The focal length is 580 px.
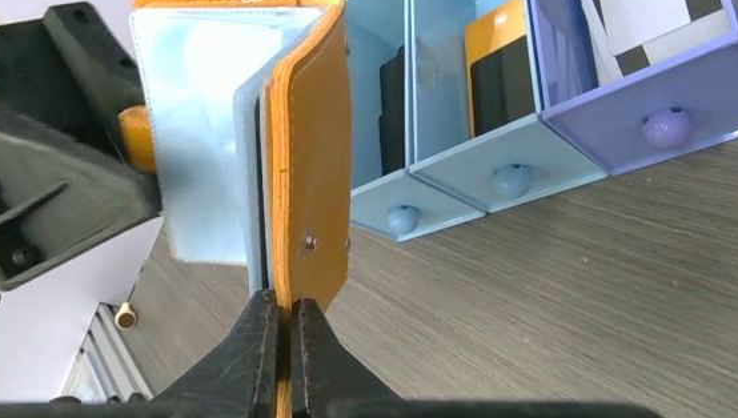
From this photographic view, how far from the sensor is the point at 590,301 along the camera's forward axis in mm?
306

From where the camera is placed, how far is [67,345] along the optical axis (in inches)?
29.72

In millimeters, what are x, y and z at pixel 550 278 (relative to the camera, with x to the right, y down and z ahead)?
(97, 39, 325)

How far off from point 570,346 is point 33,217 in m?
0.258

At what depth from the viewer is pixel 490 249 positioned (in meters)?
0.358

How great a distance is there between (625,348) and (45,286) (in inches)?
27.60

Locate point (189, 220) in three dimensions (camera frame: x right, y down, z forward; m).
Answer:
(-0.058, 0.004, 0.181)

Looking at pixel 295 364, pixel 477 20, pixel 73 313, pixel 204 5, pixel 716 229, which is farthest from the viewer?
pixel 73 313

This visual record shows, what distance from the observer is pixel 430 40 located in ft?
1.211

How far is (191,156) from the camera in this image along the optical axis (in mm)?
172

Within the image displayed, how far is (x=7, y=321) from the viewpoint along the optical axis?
0.698m

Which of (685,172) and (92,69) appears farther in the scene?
(685,172)

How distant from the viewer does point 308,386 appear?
8.4cm

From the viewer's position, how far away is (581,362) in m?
0.299

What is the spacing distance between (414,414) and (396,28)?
0.436 m

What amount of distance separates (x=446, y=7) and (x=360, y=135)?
0.100m

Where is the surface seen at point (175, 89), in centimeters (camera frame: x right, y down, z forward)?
(-5.5, -3.4, 15.9)

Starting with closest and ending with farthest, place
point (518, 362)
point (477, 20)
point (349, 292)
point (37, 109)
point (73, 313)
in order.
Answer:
1. point (37, 109)
2. point (518, 362)
3. point (477, 20)
4. point (349, 292)
5. point (73, 313)

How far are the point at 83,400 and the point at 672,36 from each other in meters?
0.737

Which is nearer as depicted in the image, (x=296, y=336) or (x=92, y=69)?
(x=296, y=336)

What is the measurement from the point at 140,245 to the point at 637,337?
2.081 ft

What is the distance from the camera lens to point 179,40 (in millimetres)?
150

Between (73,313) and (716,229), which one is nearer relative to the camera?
(716,229)
